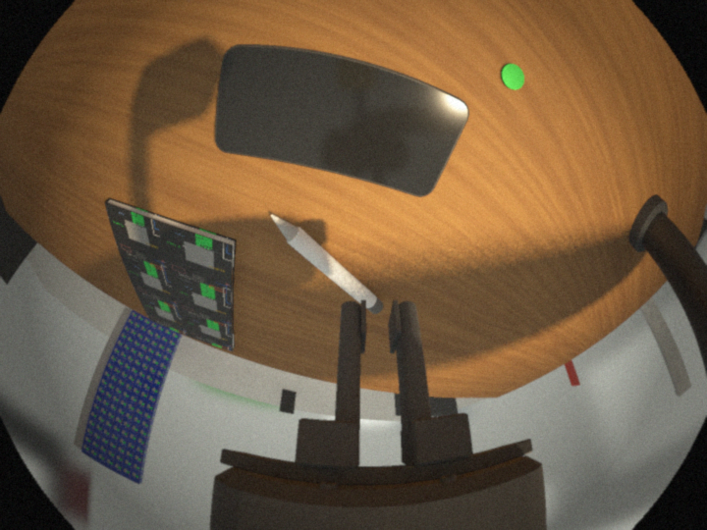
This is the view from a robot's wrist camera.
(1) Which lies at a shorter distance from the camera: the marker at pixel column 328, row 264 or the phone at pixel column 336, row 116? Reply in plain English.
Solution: Comparing how far the marker at pixel column 328, row 264 and the phone at pixel column 336, row 116 are from the camera, the nearer is the phone.
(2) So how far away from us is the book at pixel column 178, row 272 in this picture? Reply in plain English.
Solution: The book at pixel column 178, row 272 is at a depth of 213 mm.
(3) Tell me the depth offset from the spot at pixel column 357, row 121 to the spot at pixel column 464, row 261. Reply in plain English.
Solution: Measured from the camera, the spot at pixel column 464, row 261 sits behind the spot at pixel column 357, row 121 by 87 mm.
